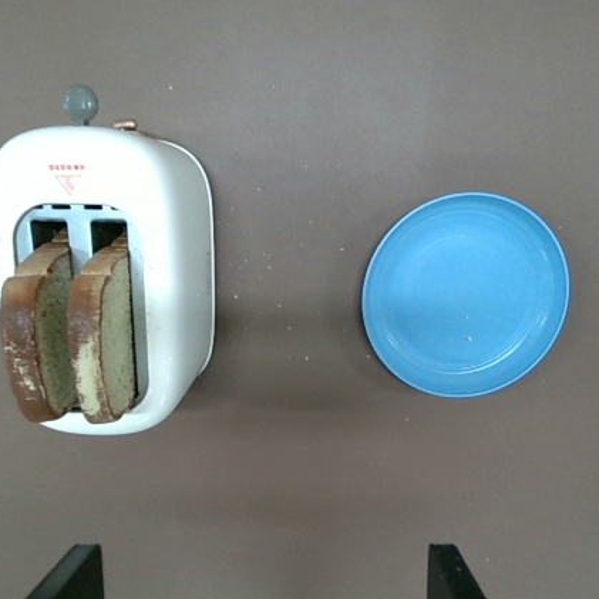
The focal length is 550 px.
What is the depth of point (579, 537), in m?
0.624
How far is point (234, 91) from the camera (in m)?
0.501
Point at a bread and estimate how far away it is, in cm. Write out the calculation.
Location: (36, 292)
Edge pixels: (34, 250), (39, 421)
Apparent span = √((39 − 34)² + (421 − 250)²) = 171 px
Actual span ≈ 11.2 cm
Distance from the camera = focal length × actual span / apparent span = 550 × 11.2 / 171 = 36.0 cm
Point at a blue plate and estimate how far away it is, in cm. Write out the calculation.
Location: (465, 285)
Edge pixels: (363, 294), (568, 294)
Apparent span = 568 − 363 = 205 px
Actual span ≈ 19.9 cm
Distance from the camera = focal length × actual span / apparent span = 550 × 19.9 / 205 = 53.4 cm
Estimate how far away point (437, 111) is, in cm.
50.5
